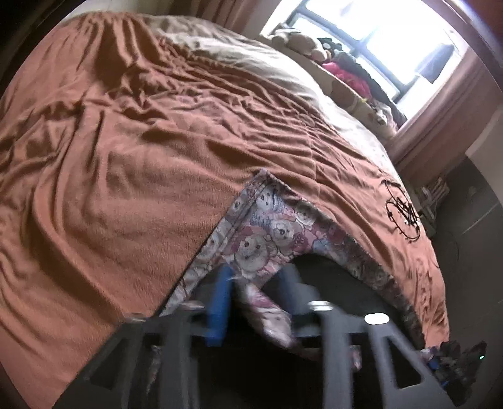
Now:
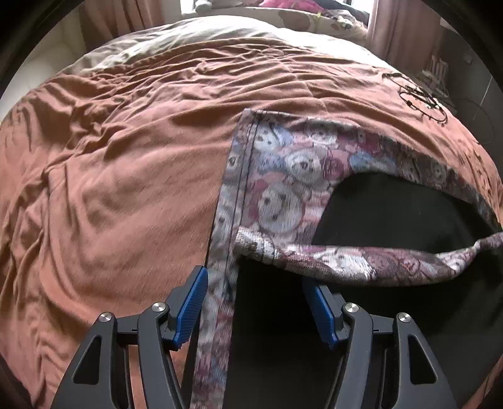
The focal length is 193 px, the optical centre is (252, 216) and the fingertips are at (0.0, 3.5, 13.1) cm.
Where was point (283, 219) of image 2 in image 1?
[251, 261]
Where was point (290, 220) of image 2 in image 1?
[255, 264]
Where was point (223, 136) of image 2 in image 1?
[237, 179]
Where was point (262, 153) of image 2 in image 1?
[258, 208]
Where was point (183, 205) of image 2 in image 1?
[189, 215]
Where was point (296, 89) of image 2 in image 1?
[306, 166]
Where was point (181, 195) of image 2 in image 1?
[191, 208]
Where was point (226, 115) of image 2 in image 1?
[247, 163]
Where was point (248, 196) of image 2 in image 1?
[236, 234]
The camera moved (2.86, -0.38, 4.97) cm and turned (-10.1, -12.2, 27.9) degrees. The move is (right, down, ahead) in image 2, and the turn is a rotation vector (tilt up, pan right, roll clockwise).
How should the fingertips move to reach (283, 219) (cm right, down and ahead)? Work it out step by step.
Same point in image 1: (251, 261)
Lens distortion: small
With the camera's turn undone = (251, 261) rotated by (10.1, 12.2, -27.9) degrees = (304, 214)
Shift in x = 304 − 283 = 21 px
Pixels from centre = 304 − 252 = 52 px
Depth = (focal length × move right − pixels from centre × move ahead) ÷ shift = (193 × 2.86 − 52 × 4.97) ÷ 21 = (551.98 − 258.44) ÷ 21 = 293.54 ÷ 21 = 14.0 cm
Right of the camera = (x − centre x) × depth ÷ focal length = (283 − 252) × 14.0 ÷ 193 = 2.2 cm
Down from the camera = (y − centre y) × depth ÷ focal length = (219 − 216) × 14.0 ÷ 193 = 0.2 cm
Offset = (right, down, depth) − fingertips = (2.2, 0.2, 14.0) − (0.0, 3.5, 13.1) = (2.2, -3.3, 0.9) cm
If I closed now, would that point be between the fingertips? no
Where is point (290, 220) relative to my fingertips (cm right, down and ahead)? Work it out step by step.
Same point in image 1: (255, 264)
Lens distortion: small
With the camera's turn undone = (255, 264) rotated by (10.1, 12.2, -27.9) degrees = (309, 214)
Shift in x = 309 − 290 = 19 px
Pixels from centre = 309 − 252 = 57 px
Depth = (focal length × move right − pixels from centre × move ahead) ÷ shift = (193 × 2.86 − 57 × 4.97) ÷ 19 = (551.98 − 283.29) ÷ 19 = 268.69 ÷ 19 = 14.1 cm
Right of the camera = (x − centre x) × depth ÷ focal length = (290 − 252) × 14.1 ÷ 193 = 2.8 cm
Down from the camera = (y − centre y) × depth ÷ focal length = (220 − 216) × 14.1 ÷ 193 = 0.3 cm
Offset = (right, down, depth) − fingertips = (2.8, 0.3, 14.1) − (0.0, 3.5, 13.1) = (2.8, -3.2, 1.0) cm
If I closed now, would that point be between the fingertips? no
